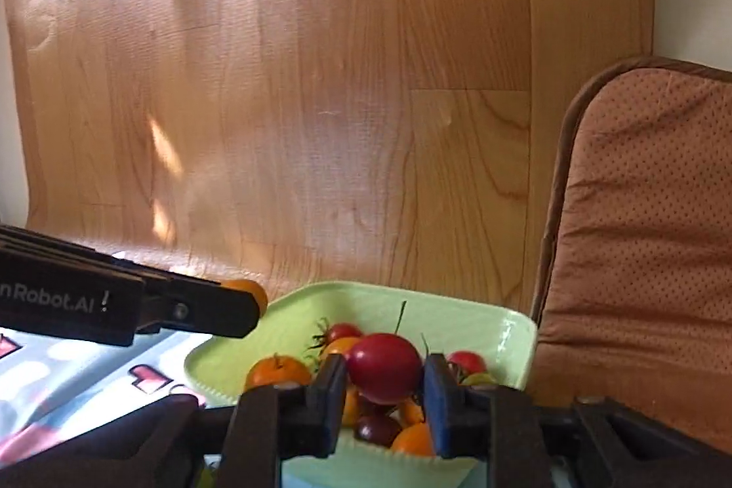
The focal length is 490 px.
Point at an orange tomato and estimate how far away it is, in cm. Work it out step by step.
Location: (275, 368)
Edge pixels: (248, 373), (307, 368)
Size in pixels = √((307 − 248)² + (373 − 368)²) = 59 px
Actual size ≈ 3.5 cm
Depth = focal length × actual size ÷ size in pixels = 490 × 3.5 ÷ 59 = 29.1 cm
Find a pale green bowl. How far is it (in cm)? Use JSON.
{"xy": [359, 469], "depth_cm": 20.0}
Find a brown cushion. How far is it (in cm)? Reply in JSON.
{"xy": [731, 265], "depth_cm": 30.1}
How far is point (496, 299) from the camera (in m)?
0.40
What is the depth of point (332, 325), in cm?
35.1
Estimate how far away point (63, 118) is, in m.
0.51
